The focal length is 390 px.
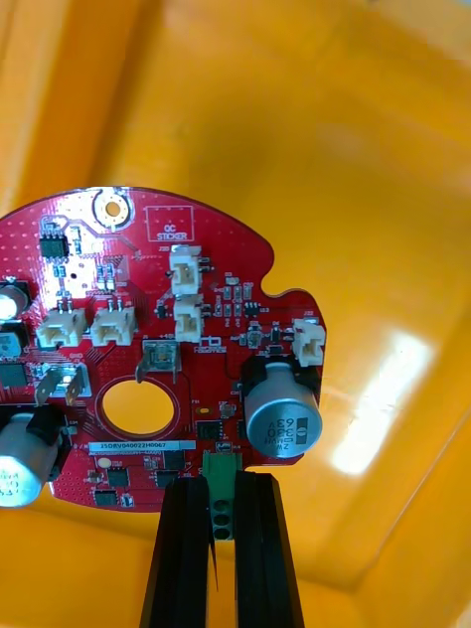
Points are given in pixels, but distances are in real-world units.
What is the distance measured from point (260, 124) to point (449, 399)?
0.204 metres

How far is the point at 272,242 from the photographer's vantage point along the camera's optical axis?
0.693ft

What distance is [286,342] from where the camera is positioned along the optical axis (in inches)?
4.22

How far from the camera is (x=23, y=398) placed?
0.355 feet

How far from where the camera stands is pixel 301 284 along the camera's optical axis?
220 millimetres

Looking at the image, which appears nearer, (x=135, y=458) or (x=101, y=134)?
(x=135, y=458)

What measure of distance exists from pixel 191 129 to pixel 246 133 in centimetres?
2.8

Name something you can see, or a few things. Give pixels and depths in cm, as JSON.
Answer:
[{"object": "round red circuit board", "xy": [157, 335], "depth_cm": 10.4}]

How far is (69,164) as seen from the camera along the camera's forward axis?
168mm

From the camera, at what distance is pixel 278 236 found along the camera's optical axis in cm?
21.0

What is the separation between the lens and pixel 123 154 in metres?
0.190

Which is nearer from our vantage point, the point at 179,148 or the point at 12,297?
the point at 12,297

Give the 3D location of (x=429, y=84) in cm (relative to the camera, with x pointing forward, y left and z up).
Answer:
(19.2, -9.7, 11.4)

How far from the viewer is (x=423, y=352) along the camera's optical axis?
0.788 feet

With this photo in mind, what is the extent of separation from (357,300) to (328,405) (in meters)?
0.070

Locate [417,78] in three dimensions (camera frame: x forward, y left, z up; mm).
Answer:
(191, -91, 117)

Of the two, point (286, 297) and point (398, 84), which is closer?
point (286, 297)

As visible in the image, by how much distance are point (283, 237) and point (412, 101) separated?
0.093m
